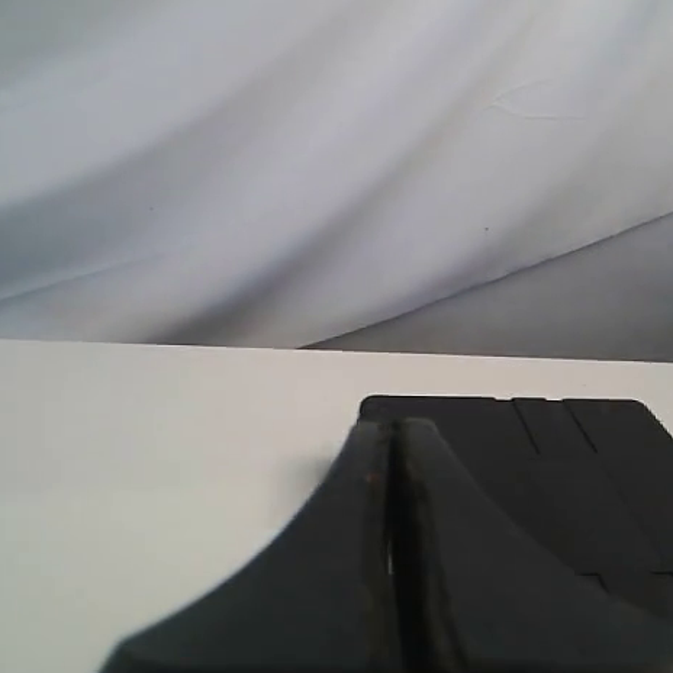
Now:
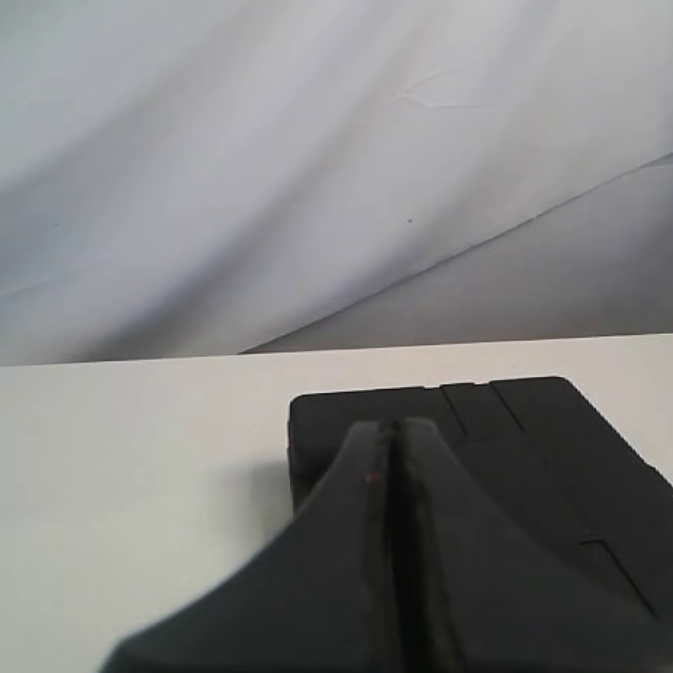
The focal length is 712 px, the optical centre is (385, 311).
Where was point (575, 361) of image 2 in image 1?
[653, 386]
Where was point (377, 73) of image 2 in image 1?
[468, 79]
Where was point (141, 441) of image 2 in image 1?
[211, 424]
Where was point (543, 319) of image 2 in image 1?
[615, 339]
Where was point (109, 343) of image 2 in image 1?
[184, 326]
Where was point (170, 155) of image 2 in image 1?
[258, 148]
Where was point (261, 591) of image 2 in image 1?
on the gripper
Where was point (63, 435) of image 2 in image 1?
[138, 412]
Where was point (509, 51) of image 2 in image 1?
[605, 64]
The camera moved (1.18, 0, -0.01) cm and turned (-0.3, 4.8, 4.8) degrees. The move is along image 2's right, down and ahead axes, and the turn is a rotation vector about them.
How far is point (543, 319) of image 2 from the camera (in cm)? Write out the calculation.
In image 1: (615, 339)
Lens distortion: small
Corrected for the turn = (615, 339) rotated by (0.3, -4.8, -4.8) degrees = (552, 318)
Parallax in x = 552 - 543 = 9 px, too small to triangulate
Depth by eye ≈ 102.2 cm
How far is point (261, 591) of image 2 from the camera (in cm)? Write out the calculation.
In image 1: it moves with the camera, so can't triangulate
Depth by eye ≈ 6.7 cm
